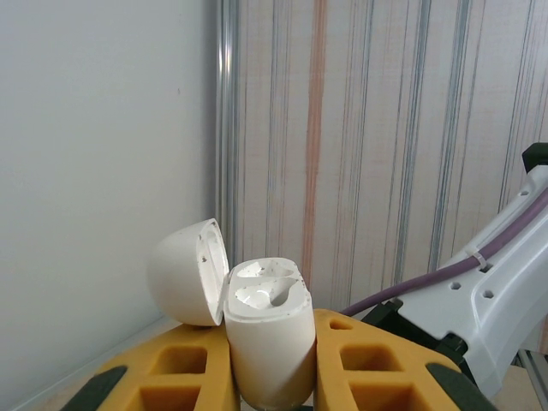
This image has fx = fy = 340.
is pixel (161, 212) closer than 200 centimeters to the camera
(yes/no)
Yes.

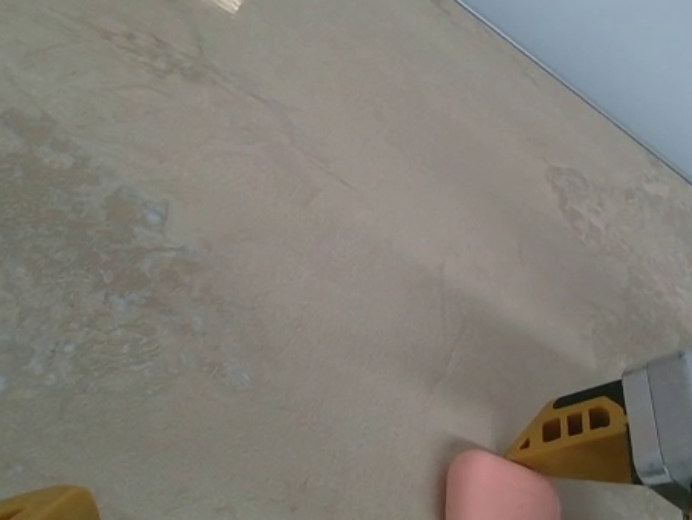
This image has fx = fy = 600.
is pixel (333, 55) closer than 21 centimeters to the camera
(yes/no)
No.

